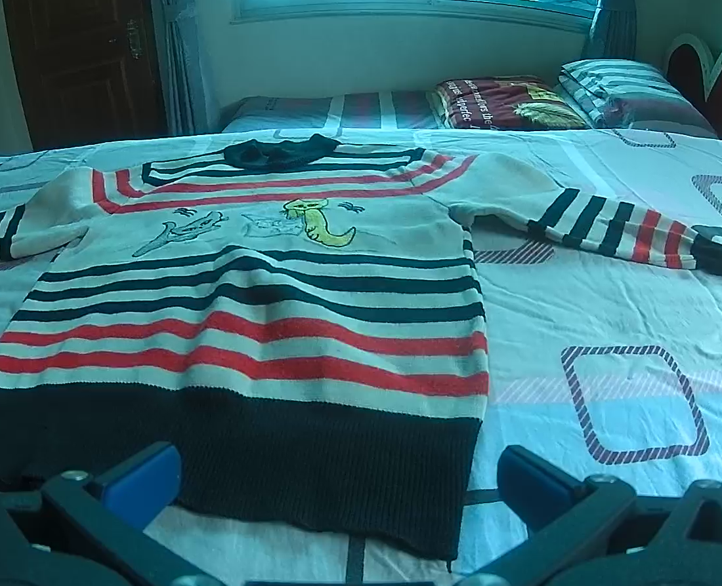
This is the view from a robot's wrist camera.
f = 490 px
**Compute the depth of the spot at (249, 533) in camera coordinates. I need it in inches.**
About 9.7 inches.

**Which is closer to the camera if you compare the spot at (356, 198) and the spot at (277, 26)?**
The spot at (356, 198) is in front.

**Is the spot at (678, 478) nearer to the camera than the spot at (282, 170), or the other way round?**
The spot at (678, 478) is nearer.

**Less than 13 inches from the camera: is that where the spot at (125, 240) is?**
nope

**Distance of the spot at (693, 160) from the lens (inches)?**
25.7 inches or so.

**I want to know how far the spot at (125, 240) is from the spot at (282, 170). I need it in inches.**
I get 9.0 inches.

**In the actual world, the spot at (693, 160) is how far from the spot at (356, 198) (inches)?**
About 22.6 inches, straight-line.

